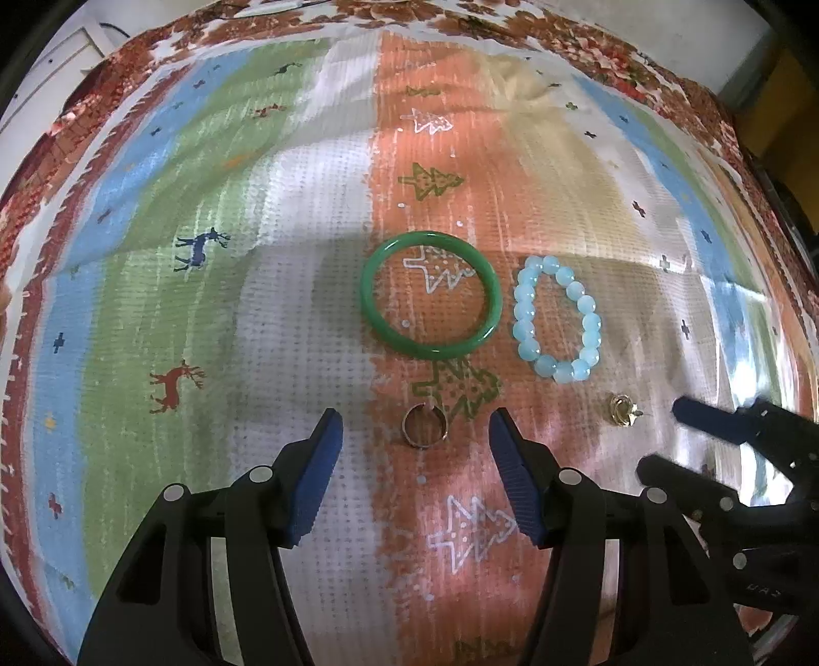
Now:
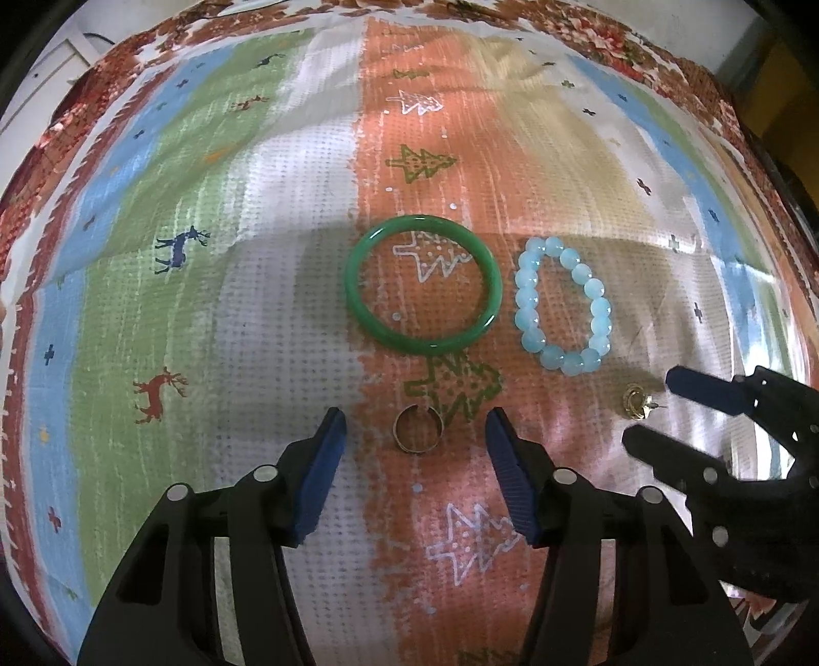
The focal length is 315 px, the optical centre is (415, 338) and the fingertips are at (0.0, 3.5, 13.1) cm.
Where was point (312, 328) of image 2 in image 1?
[328, 330]
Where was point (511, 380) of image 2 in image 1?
[508, 385]
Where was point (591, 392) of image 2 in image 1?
[581, 399]
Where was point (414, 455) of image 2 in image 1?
[420, 449]
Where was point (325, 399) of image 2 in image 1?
[338, 395]
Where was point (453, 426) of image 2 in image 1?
[454, 425]
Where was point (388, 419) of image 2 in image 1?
[396, 417]
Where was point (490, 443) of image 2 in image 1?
[494, 442]
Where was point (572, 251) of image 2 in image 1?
[567, 269]
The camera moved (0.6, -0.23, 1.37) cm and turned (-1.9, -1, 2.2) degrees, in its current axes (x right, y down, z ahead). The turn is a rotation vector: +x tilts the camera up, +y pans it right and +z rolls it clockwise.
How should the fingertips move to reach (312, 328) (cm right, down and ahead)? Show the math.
Match in image 1: (328, 330)
Lens distortion: too large to triangulate
Depth by eye ~ 13.1 cm
Right of the camera = (x - centre x) * depth / focal length = (312 - 415) * 13.1 / 315 = -4.3 cm
Down from the camera = (y - centre y) * depth / focal length = (328 - 338) * 13.1 / 315 = -0.4 cm
From the fingertips = (right, down, depth) - fingertips = (-4.3, -0.4, 13.1) - (0.0, 3.5, 13.1) = (-4.3, -3.9, 0.0) cm
Between the fingers? no
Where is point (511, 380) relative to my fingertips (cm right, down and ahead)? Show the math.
Match in image 1: (508, 385)
Lens distortion: small
Corrected for the turn = (508, 385) rotated by (1.9, 1, -2.2) degrees = (515, 371)
Parallax in y = 371 - 380 = -9 px, too small to triangulate
Depth by eye ~ 13.4 cm
Right of the camera ~ 4.3 cm
Down from the camera ~ 1.9 cm
From the fingertips = (right, down, depth) - fingertips = (4.3, 1.9, 13.4) - (0.0, 3.5, 13.1) = (4.3, -1.6, 0.3) cm
Between the fingers? maybe
